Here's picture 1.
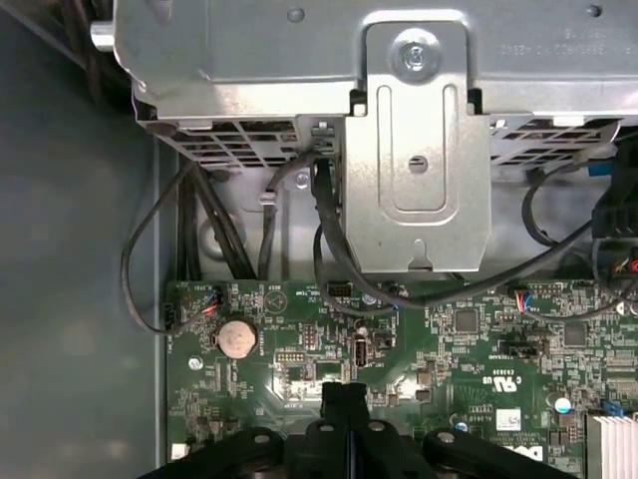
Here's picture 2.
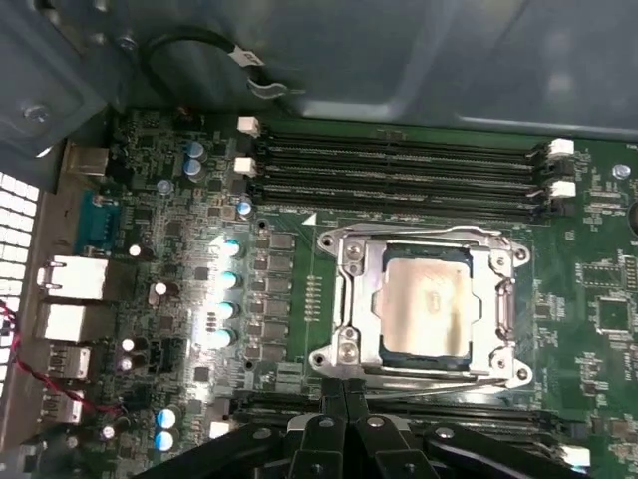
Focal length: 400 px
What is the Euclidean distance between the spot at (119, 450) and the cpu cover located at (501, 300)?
7.3in
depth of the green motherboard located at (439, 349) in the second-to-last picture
8.3in
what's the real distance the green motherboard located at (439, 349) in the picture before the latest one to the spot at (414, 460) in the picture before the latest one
5.1in
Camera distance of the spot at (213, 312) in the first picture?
8.4in
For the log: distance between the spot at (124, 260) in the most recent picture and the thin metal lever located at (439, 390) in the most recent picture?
6.3in
